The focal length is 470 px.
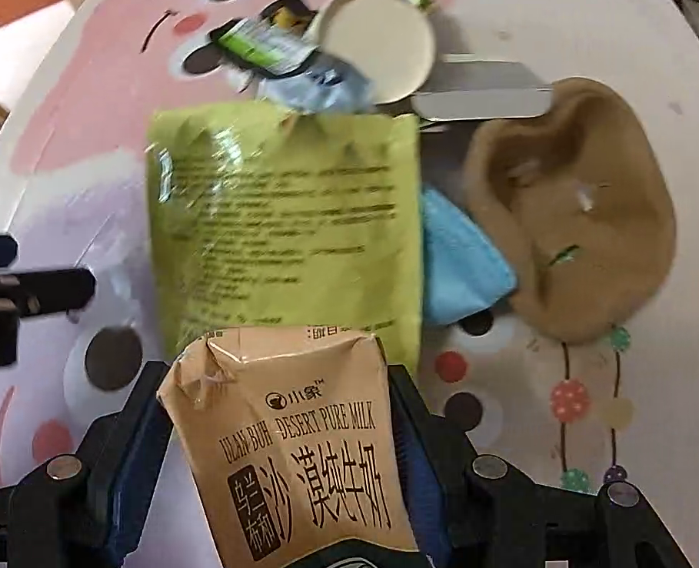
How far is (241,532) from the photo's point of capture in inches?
3.50

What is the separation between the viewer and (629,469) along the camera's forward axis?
0.636ft

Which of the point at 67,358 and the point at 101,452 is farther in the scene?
the point at 67,358

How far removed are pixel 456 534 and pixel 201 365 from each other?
6.3 centimetres

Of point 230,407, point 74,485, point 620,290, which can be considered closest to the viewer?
point 74,485

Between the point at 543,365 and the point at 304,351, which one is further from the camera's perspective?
the point at 543,365

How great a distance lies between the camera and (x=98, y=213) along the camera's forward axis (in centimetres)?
31.3

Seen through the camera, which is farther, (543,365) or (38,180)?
(38,180)

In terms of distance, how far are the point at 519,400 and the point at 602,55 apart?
0.28 metres

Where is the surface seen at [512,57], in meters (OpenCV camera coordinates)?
(0.130, -0.168, 0.316)

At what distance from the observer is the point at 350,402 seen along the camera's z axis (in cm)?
10.1

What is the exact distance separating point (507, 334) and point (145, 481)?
0.641 ft

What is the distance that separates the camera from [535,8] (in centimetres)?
34.0

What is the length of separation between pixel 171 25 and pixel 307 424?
459 mm

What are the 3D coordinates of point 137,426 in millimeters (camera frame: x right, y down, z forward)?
(-42, 30, 87)

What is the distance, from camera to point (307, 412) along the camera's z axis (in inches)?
3.91

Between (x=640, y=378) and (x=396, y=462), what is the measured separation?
183 mm

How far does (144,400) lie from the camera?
3.74 inches

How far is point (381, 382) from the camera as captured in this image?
0.10 meters

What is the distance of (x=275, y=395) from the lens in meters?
0.10

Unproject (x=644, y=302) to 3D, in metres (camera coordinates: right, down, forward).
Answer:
(0.166, 0.012, 0.227)

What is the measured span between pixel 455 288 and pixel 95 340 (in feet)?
0.73

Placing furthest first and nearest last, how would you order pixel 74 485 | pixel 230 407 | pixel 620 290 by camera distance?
1. pixel 620 290
2. pixel 230 407
3. pixel 74 485
